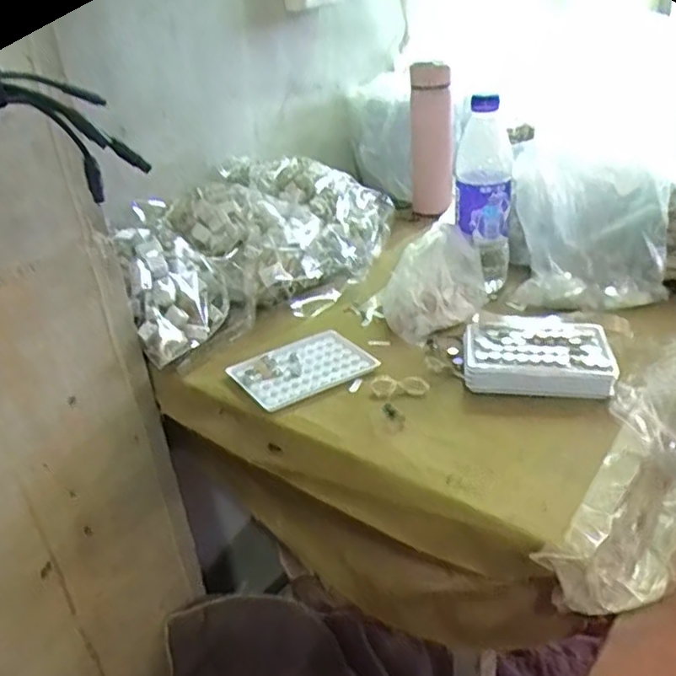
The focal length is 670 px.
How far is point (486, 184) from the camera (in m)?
0.776
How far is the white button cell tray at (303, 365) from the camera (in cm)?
69.9
